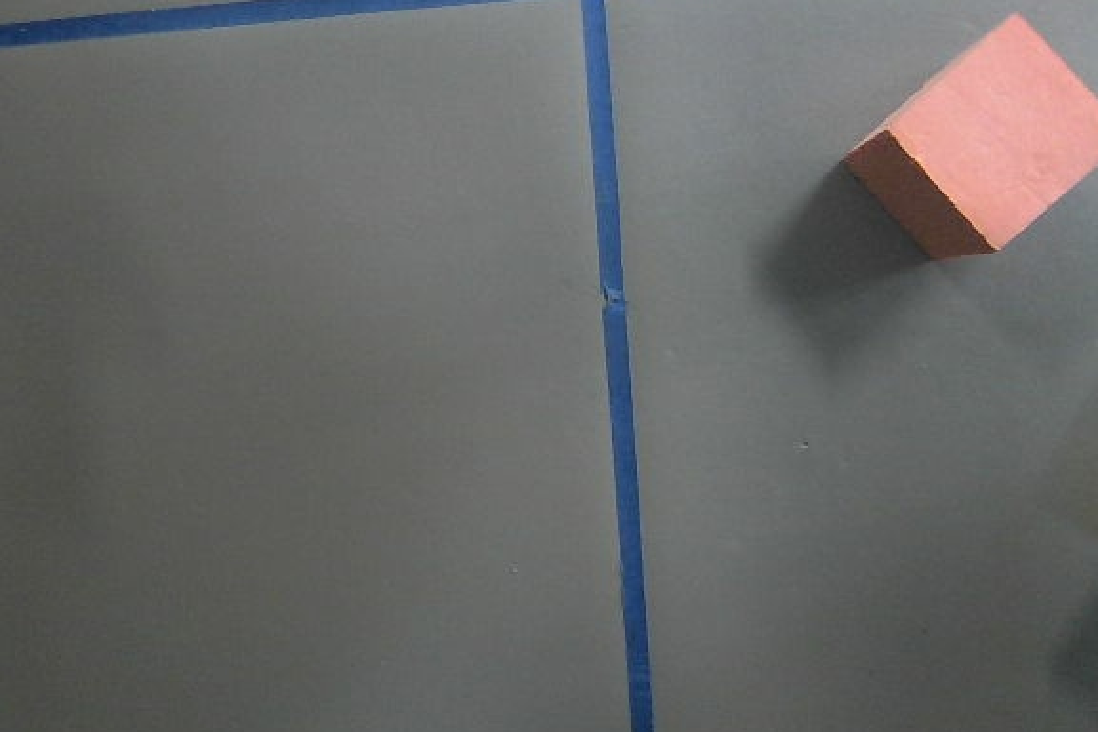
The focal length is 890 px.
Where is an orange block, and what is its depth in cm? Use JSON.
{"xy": [1005, 128], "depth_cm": 31.3}
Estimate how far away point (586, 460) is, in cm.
38.0
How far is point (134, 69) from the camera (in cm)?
38.1
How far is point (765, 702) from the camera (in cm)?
38.1
